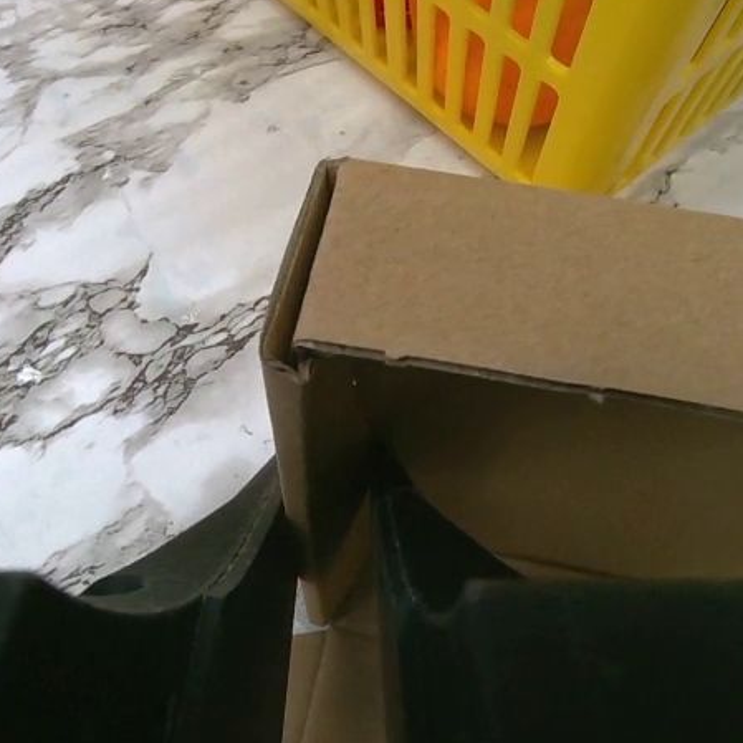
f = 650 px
If you had to move the yellow basket at pixel (669, 50) by hand to line it up with the gripper, which sideways direction in the image would you move it?
Answer: Left
Which is it in the photo: is the yellow basket at pixel (669, 50) up or down from the box at pixel (626, 389)?
Answer: Up
gripper left of the box at pixel (626, 389)? Answer yes or no.
Answer: Yes
Depth from the camera, the box at pixel (626, 389) as reference: is the yellow basket at pixel (669, 50) farther or closer?
Answer: Farther
